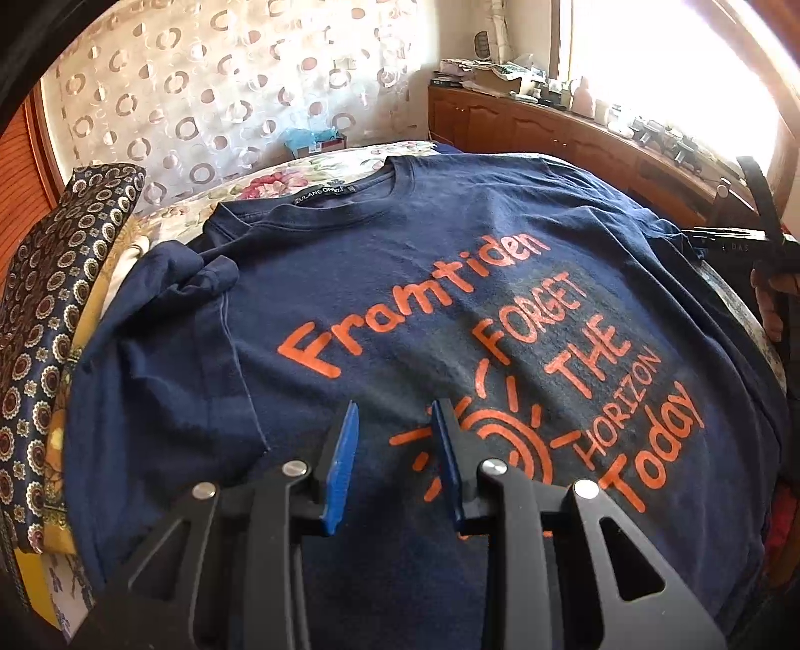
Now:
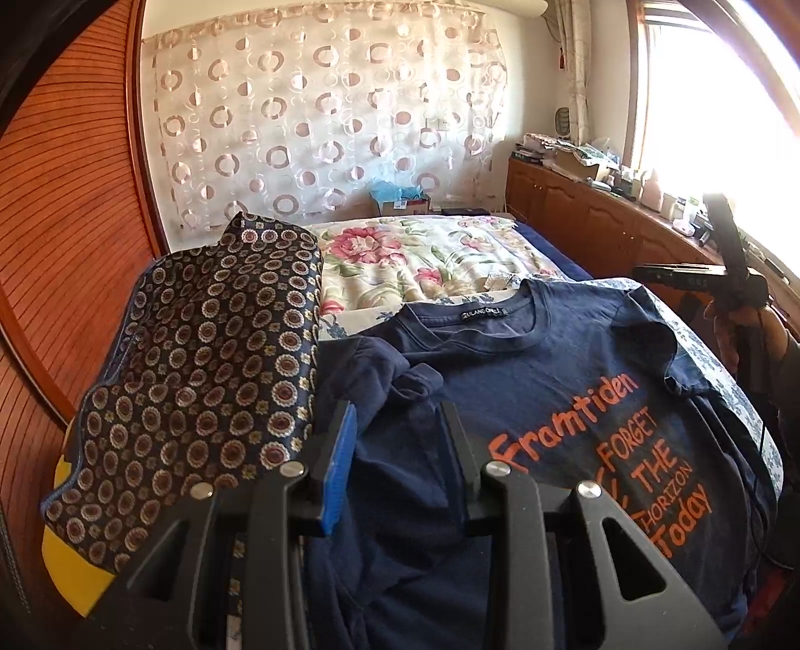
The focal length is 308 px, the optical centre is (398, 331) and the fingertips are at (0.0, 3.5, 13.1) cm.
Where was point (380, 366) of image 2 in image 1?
[152, 264]
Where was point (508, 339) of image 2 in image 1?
[339, 209]
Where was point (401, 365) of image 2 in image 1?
[185, 261]
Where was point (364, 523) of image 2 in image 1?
[132, 453]
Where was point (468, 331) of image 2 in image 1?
[278, 208]
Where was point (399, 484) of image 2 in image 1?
[159, 401]
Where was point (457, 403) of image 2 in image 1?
[259, 296]
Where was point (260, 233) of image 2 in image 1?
[88, 180]
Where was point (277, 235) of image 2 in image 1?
[102, 177]
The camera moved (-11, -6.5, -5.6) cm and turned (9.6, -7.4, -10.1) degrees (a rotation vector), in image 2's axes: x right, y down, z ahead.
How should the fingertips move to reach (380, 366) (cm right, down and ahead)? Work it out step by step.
In image 1: (152, 264)
Lens distortion: too large to triangulate
Depth ≈ 22.2 cm
Right of the camera = (x - centre x) · depth / focal length = (380 - 398) · 22.2 / 308 = -1.3 cm
Down from the camera = (y - centre y) · depth / focal length = (366 - 331) · 22.2 / 308 = 2.5 cm
From the fingertips = (right, down, depth) - fingertips = (-1.3, 2.5, 22.2) - (0.0, 3.5, 13.1) = (-1.3, -1.0, 9.1) cm
Would the fingertips close on that exact spot? no
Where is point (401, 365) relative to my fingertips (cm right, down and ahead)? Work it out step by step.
In image 1: (185, 261)
Lens distortion: too large to triangulate
Depth ≈ 24.3 cm
Right of the camera = (x - centre x) · depth / focal length = (401 - 398) · 24.3 / 308 = 0.2 cm
Down from the camera = (y - centre y) · depth / focal length = (365 - 331) · 24.3 / 308 = 2.7 cm
From the fingertips = (right, down, depth) - fingertips = (0.2, 2.7, 24.3) - (0.0, 3.5, 13.1) = (0.2, -0.8, 11.2) cm
Would the fingertips close on that exact spot? no
